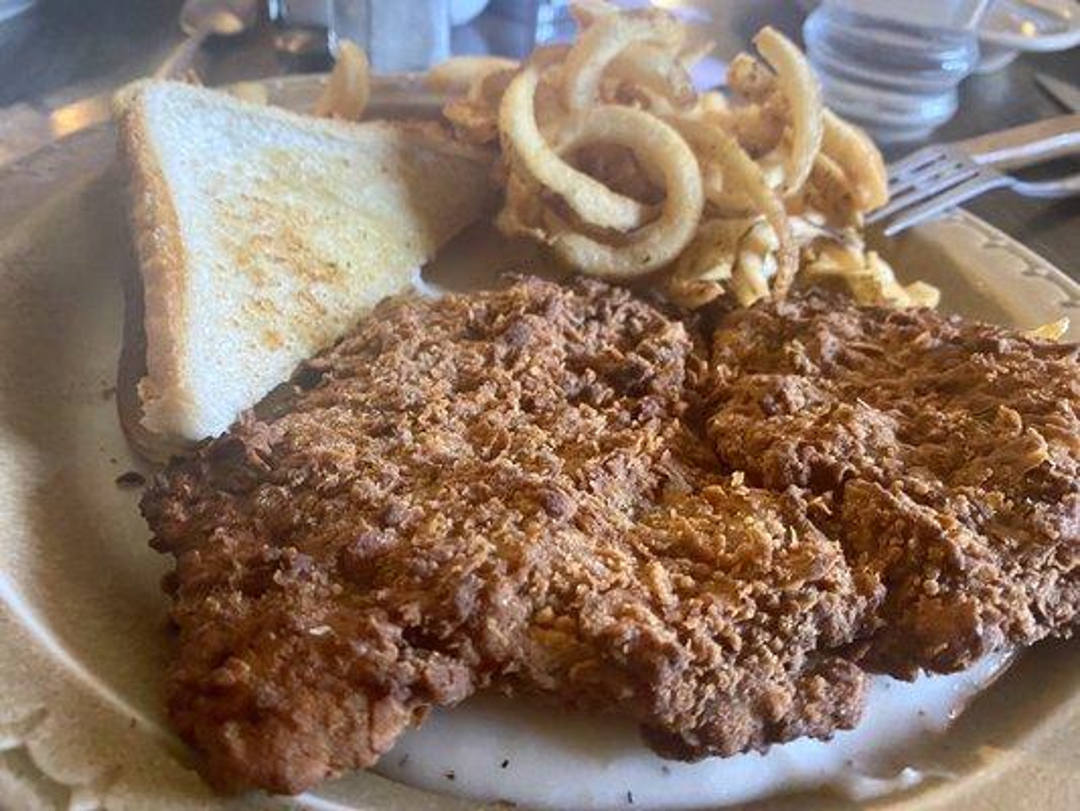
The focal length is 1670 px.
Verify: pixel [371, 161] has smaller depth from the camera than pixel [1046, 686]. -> no
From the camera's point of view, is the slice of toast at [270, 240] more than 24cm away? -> yes
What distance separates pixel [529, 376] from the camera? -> Looks like 37.3cm.
